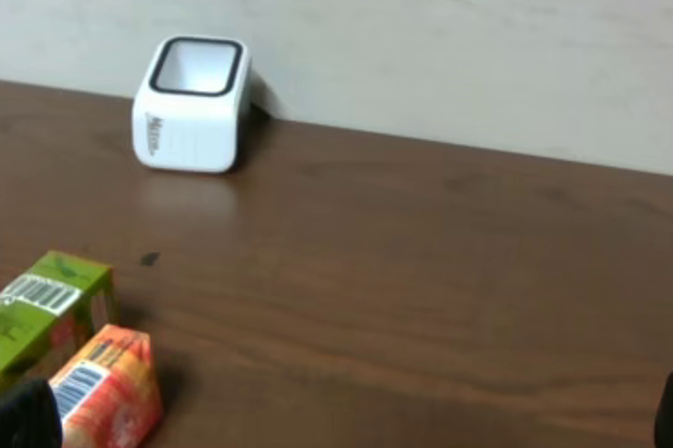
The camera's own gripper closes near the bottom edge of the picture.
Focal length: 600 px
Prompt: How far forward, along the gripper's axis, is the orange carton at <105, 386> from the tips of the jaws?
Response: About 11.6 cm

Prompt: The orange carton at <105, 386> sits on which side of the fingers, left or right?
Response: Left

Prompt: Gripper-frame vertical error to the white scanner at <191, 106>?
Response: 5.1 cm down

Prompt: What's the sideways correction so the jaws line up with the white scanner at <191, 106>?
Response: 13.2 cm to the left

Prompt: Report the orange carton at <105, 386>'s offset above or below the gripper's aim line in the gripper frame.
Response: 9.2 cm down

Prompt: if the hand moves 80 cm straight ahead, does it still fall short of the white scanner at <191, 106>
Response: Nope

